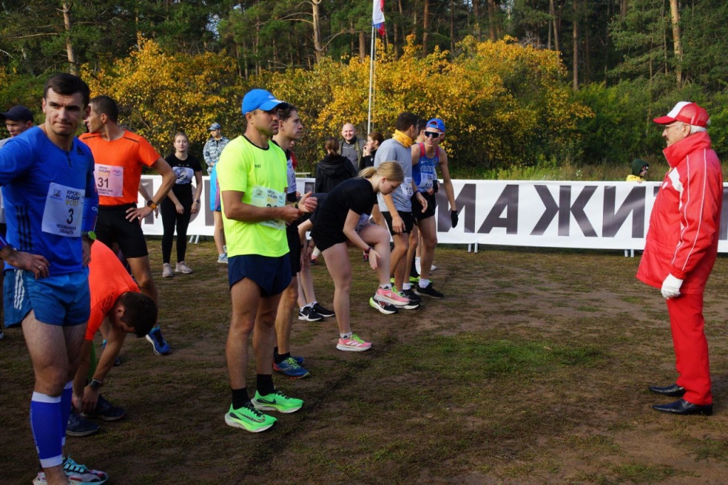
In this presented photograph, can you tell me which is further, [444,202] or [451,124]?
[451,124]

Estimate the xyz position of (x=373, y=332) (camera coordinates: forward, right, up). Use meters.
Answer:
(6.86, 0.10, -0.92)

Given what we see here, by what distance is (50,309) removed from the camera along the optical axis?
326cm

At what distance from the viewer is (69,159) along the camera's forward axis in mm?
3416

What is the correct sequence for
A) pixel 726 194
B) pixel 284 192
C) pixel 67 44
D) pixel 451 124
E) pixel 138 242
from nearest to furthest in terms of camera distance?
pixel 284 192 < pixel 138 242 < pixel 726 194 < pixel 451 124 < pixel 67 44

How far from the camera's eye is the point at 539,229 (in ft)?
39.5

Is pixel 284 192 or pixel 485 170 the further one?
pixel 485 170

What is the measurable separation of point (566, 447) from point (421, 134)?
522 cm

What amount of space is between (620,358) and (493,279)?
3.87m

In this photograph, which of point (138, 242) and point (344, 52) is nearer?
point (138, 242)

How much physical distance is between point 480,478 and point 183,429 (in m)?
1.92

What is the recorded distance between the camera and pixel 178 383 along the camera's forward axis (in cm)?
524

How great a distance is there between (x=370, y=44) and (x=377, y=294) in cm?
3565

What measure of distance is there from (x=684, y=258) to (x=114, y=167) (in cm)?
449

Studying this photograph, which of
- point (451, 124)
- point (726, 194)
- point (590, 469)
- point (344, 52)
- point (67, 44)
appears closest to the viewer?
point (590, 469)

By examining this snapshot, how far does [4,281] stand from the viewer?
327cm

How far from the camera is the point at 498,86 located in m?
25.5

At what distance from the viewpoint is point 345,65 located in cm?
2616

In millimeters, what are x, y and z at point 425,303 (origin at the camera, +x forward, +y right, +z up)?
(8203, 749, -741)

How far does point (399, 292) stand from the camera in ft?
26.7

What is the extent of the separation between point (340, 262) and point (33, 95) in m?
29.5

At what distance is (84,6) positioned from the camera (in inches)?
1230

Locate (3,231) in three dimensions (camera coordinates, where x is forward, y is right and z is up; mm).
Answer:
(5668, -3038, 93)
